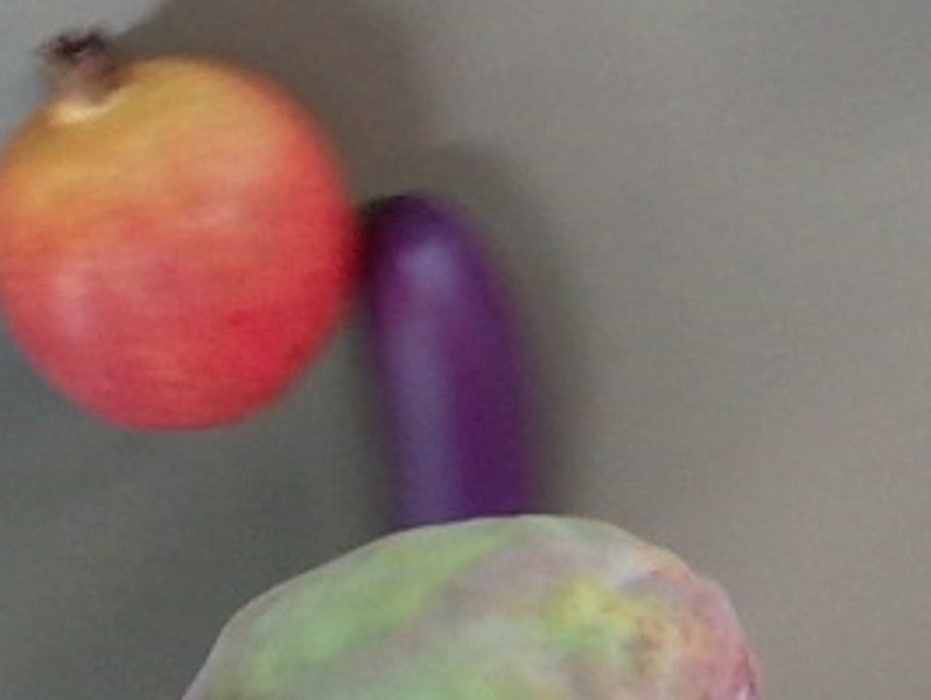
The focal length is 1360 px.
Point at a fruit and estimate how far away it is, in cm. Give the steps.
Position in the image: (169, 225)
Edge pixels: (92, 410), (243, 71)
Apparent span = √((243 − 92)² + (410 − 71)²) = 371 px
Actual span ≈ 7.5 cm
Depth = focal length × actual span ÷ apparent span = 1360 × 7.5 ÷ 371 = 27.5 cm
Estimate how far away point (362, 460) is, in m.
0.365
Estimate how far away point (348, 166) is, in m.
0.324
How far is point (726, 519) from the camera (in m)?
0.384
